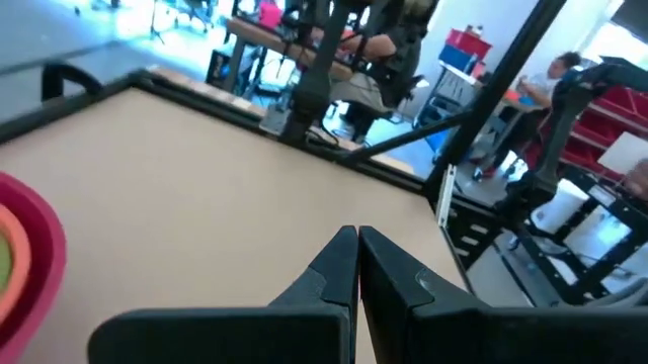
### Check which of the spot at pixel (132, 52) and the spot at pixel (614, 40) is farther from the camera.
the spot at pixel (614, 40)

### what depth is the spot at pixel (75, 304) at
Use centimetres.
29.9 centimetres

### How far from the camera would you say the spot at pixel (154, 137) is in centimetres?
57.4 centimetres

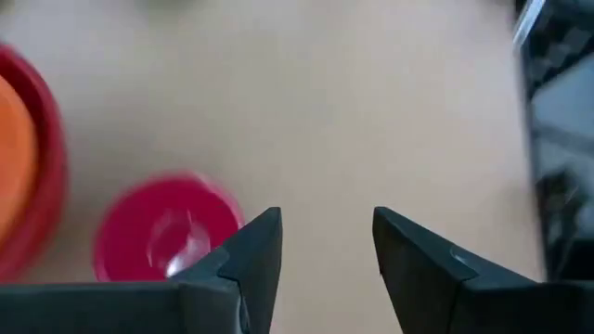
### Check which of the spot at pixel (151, 272) and the spot at pixel (225, 264) is farther from the camera.
the spot at pixel (151, 272)

### what depth is the spot at pixel (458, 117) at
Use centimetres.
44.4 centimetres

### How far from the camera would you say the spot at pixel (358, 195) is in centimetres?
35.9 centimetres

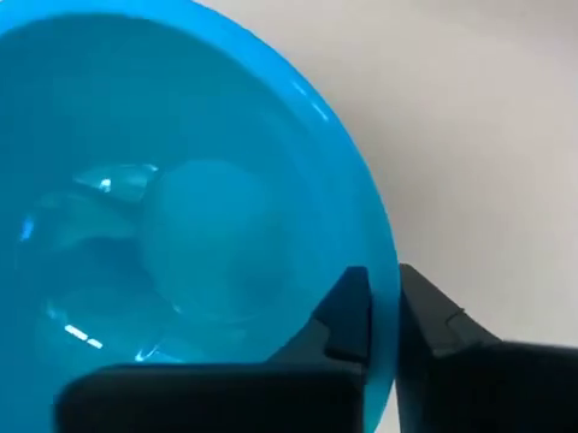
### Check which of the spot at pixel (566, 257) and the spot at pixel (258, 123) is farther from the camera.
the spot at pixel (566, 257)

### what depth is the spot at pixel (259, 200) at
Use centimetres.
15.2 centimetres

### How far from the camera would you say the spot at pixel (494, 257) is in centimetres?
15.9 centimetres

